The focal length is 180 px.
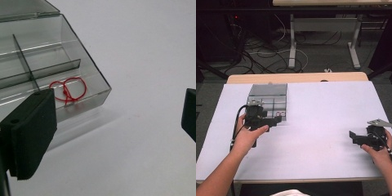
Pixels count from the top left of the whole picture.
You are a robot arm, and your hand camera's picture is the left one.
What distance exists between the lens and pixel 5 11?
0.254m

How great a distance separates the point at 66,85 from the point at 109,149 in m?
0.093

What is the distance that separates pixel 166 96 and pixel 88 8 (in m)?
0.200

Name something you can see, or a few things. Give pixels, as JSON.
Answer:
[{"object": "clear plastic compartment box", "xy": [17, 78]}]

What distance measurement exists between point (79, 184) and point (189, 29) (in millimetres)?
360

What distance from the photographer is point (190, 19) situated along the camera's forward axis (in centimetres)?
38.3

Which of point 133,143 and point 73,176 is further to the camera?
point 133,143

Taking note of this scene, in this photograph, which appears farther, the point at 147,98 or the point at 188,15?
the point at 188,15

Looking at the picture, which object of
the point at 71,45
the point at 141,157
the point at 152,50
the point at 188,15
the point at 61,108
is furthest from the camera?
the point at 188,15

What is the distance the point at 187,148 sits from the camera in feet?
0.706

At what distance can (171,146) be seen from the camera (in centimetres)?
21.1

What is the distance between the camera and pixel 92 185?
17.1 centimetres

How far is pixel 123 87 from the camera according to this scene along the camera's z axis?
0.789 feet

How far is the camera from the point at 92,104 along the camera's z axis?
0.188m

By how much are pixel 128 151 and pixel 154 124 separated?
0.172 ft

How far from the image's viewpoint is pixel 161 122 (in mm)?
226

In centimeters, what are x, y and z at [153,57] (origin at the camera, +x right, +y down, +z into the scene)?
(9.1, -6.6, 28.6)

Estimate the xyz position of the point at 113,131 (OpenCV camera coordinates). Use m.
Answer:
(0.018, 0.038, 0.205)
